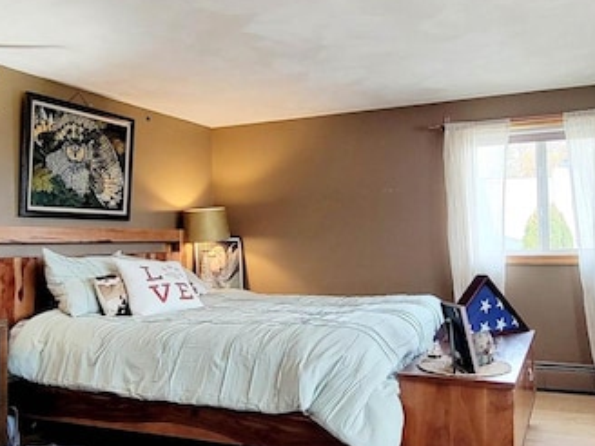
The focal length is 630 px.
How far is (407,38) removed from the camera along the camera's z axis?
12.5 ft

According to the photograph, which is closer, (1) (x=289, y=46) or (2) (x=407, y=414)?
(2) (x=407, y=414)

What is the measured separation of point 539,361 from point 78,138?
3.83m

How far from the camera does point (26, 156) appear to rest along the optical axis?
12.8 ft

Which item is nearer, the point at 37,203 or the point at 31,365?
the point at 31,365

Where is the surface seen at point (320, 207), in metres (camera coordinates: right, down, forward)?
(0.18, -0.12, 5.75)

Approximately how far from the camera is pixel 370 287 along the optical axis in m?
5.55

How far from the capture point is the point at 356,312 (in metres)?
3.44

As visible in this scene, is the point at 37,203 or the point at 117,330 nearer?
the point at 117,330

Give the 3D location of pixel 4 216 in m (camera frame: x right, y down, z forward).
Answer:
(-1.82, -0.04, 3.76)

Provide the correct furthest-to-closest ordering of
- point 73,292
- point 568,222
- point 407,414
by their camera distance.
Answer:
point 568,222
point 73,292
point 407,414

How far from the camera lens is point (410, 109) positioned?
18.2 ft

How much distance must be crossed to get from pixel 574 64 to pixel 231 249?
9.79ft

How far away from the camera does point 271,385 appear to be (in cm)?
265

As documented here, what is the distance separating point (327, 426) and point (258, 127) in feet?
13.0

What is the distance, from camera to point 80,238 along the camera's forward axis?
4.25 m

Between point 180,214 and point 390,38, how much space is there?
257 centimetres

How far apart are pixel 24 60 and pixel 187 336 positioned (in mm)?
2067

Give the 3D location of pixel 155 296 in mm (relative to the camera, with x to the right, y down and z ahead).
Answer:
(-862, 444, 3731)

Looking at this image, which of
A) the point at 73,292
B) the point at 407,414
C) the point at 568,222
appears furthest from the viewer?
the point at 568,222

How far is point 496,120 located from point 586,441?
2.52 metres

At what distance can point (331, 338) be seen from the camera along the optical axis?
2731 millimetres

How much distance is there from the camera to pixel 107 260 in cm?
406
